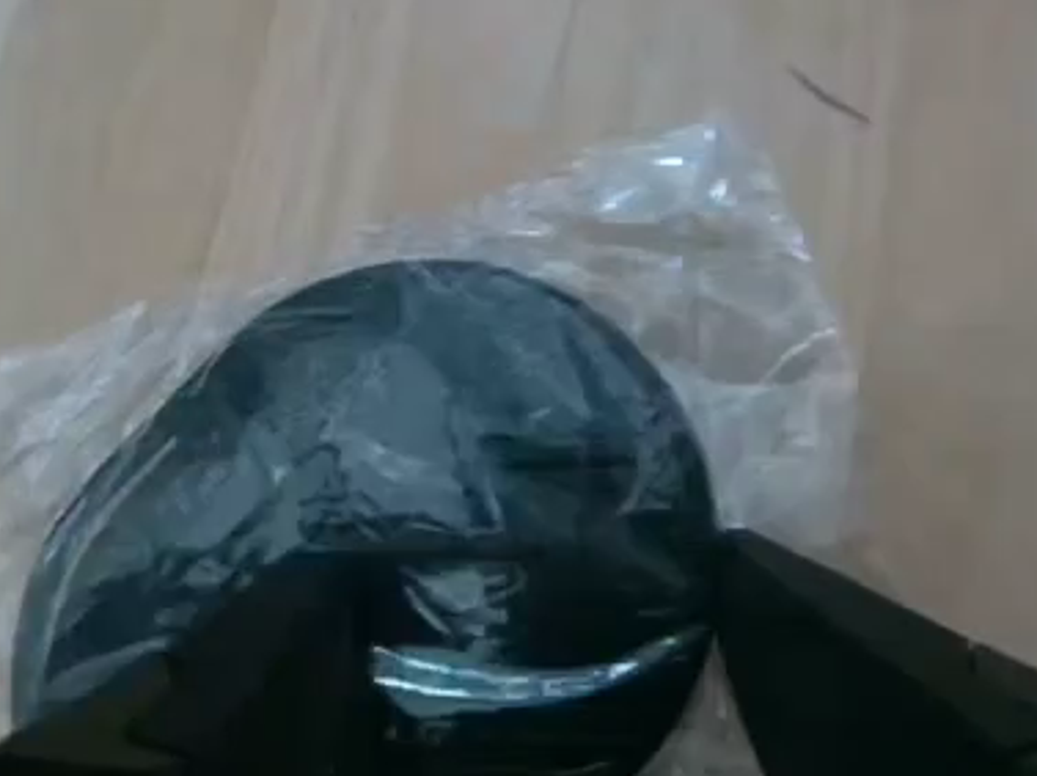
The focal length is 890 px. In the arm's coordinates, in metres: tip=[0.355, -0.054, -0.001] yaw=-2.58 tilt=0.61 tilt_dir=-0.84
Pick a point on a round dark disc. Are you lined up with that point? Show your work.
Round dark disc: at (389, 493)
Going straight down, the gripper lands at: (529, 565)
Error right in the picture ≈ -0.015 m
Error up in the picture ≈ 0.007 m
Picture right, in the arm's axes = (cos(yaw), sin(yaw)) = (cos(-2.58), sin(-2.58)) = (-0.846, -0.533)
Picture up, in the arm's axes = (-sin(yaw), cos(yaw)) = (0.533, -0.846)
Move = error right × picture right + error up × picture up = -0.015 × (-0.846, -0.533) + 0.007 × (0.533, -0.846) = (0.016, 0.002) m
New position = tip + move = (0.355, -0.054) + (0.016, 0.002) = (0.371, -0.052) m
Distance to move = √(0.016² + 0.002²) = 0.016 m
Lined up (within 0.02 m)? 0.016 < 0.02, so yes
